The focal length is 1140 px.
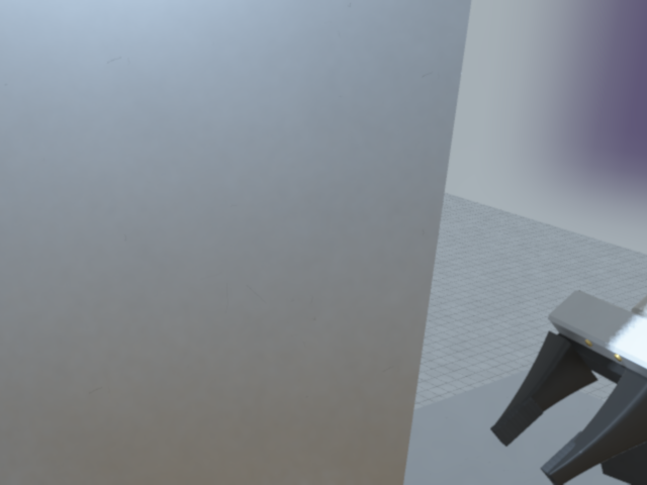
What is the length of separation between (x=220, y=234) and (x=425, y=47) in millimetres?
128

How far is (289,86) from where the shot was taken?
1.662 feet

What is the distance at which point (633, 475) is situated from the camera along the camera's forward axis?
37.14 inches

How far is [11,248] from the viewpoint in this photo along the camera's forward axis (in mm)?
477

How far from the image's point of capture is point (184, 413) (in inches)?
21.03

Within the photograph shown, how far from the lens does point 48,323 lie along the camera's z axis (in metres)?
0.493

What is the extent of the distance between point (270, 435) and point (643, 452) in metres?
0.471

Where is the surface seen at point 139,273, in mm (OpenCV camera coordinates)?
(-82, 14, 504)

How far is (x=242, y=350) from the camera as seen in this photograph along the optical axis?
537mm

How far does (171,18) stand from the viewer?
0.476 metres

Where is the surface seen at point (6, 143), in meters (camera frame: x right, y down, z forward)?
(-0.129, -0.040, 0.463)

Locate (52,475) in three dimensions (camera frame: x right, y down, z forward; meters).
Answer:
(-0.123, 0.106, 0.516)

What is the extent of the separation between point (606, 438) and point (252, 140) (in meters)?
0.255

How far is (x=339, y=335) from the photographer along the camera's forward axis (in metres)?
0.556

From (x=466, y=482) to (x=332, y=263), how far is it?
0.681m

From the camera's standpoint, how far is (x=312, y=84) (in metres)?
0.511
